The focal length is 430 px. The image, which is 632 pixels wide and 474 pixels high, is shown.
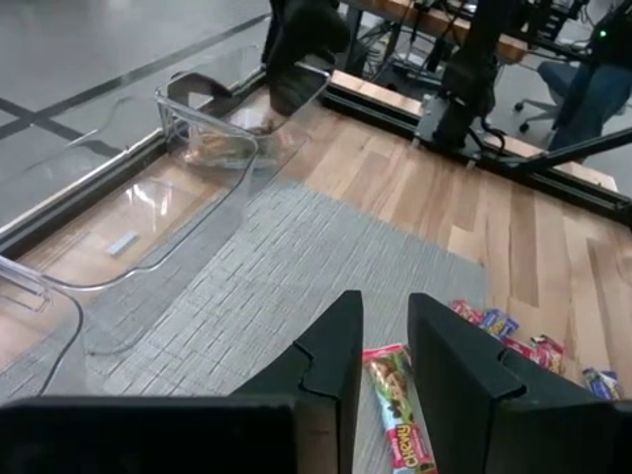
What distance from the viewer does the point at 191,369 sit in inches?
15.17

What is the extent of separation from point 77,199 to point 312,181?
29.4 cm

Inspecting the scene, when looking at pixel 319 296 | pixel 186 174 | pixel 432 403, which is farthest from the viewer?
pixel 186 174

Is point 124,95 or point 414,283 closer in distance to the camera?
point 414,283

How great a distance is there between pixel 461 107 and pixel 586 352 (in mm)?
436

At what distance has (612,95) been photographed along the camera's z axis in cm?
170.6

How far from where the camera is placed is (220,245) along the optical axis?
499 millimetres

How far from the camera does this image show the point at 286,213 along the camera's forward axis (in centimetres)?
56.0

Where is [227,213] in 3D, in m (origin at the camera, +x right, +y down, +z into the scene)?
(-0.108, -0.028, 0.539)

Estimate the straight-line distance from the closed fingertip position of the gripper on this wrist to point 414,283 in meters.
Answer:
0.417

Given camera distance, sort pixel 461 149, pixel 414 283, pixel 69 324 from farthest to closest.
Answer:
pixel 461 149, pixel 414 283, pixel 69 324

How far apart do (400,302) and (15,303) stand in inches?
14.86

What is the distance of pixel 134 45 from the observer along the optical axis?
2.762 metres

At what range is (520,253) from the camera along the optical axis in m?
0.591

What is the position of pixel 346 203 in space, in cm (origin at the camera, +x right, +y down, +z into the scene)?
(4.5, -4.7, 60.0)

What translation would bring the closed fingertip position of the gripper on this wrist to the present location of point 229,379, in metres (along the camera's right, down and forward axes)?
(-0.095, 0.107, 0.276)

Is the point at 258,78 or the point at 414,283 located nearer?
the point at 414,283

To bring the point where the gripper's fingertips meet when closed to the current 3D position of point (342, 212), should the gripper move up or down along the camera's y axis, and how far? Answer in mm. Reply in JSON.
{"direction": "up", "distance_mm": 53}

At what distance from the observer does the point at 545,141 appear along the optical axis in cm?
282.8

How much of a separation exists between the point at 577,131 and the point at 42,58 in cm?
278.8

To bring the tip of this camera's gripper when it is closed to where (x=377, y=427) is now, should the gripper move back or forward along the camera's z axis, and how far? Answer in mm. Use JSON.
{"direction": "forward", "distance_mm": 264}

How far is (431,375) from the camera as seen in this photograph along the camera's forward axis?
8.4 centimetres

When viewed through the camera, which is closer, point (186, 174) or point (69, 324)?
point (69, 324)

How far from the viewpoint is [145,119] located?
2.071ft

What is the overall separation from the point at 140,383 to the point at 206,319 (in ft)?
0.269

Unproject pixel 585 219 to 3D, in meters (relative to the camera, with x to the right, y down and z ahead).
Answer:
(0.467, -0.031, 0.697)

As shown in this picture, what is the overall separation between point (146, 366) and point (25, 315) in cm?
11.9
